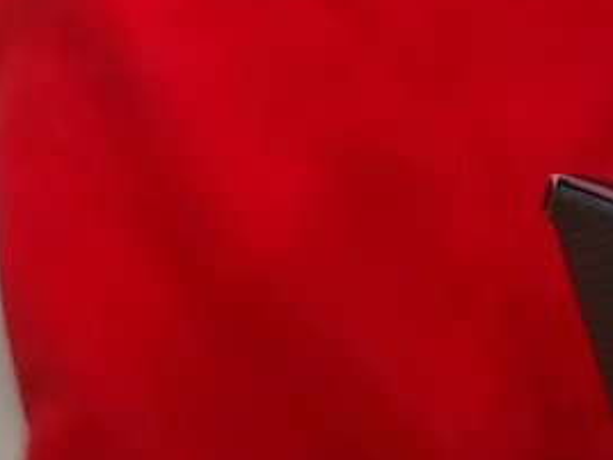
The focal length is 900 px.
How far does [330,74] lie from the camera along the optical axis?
13.4cm

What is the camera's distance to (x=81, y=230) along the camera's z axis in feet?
0.39

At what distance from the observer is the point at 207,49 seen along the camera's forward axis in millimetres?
127

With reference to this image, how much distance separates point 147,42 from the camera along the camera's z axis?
0.408 feet

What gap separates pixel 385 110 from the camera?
5.23 inches

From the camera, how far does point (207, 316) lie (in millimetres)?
112

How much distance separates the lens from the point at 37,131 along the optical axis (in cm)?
12.5

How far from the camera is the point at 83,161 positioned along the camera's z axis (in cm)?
12.1

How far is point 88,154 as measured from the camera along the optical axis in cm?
12.1
